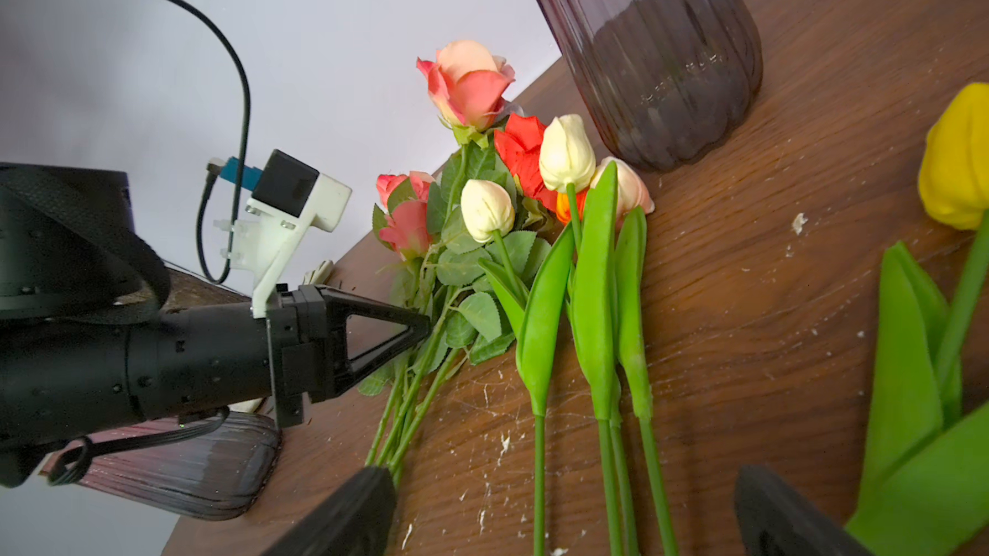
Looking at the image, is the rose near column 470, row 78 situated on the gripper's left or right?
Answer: The rose near column 470, row 78? left.
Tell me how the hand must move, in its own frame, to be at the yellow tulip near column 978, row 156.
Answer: It's 129 millimeters right, 68 millimeters up and 59 millimeters forward.
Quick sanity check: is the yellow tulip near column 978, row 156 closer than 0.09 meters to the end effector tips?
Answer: No.
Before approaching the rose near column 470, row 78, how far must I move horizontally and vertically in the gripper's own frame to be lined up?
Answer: To line the gripper up with the rose near column 470, row 78 in its own frame, it should move 66 millimeters left and 88 millimeters up.
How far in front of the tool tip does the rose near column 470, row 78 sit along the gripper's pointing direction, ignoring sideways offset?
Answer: I'd say 258 millimeters.
